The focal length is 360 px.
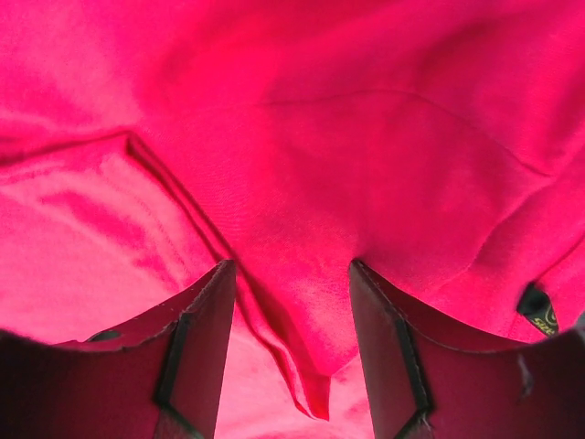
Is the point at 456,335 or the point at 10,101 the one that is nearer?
the point at 456,335

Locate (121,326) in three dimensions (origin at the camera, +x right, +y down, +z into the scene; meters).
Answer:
(-0.042, 0.025, 0.085)

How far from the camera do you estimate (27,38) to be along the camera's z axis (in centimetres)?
11.4

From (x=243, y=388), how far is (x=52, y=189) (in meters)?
0.135

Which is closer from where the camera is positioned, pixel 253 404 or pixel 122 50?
pixel 122 50

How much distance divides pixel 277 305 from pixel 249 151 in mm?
69

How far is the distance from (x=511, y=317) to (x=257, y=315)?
0.351ft

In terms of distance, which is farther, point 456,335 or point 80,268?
point 80,268

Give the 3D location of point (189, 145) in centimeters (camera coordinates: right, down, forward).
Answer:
(-3.8, -2.8, 12.9)

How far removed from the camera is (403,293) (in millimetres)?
107

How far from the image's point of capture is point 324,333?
0.163 m

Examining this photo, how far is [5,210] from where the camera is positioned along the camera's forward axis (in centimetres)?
15.1

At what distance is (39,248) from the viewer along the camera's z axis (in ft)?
0.527

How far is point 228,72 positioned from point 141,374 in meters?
0.093

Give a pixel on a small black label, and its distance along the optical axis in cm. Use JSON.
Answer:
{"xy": [539, 313], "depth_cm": 14.1}

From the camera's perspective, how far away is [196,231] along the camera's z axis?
143 mm

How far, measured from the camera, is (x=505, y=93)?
0.108 metres

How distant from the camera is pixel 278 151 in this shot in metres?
0.126
